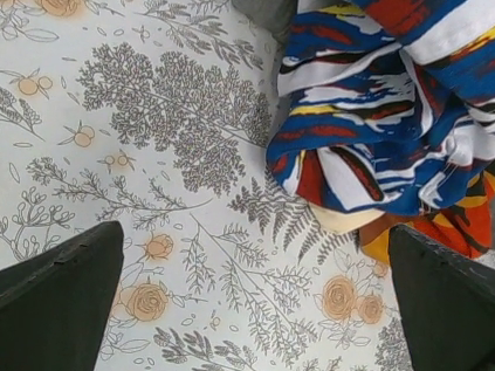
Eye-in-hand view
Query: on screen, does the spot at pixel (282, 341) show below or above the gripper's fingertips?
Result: below
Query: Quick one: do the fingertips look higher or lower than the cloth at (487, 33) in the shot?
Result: lower
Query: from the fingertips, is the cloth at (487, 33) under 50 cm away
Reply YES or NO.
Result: YES
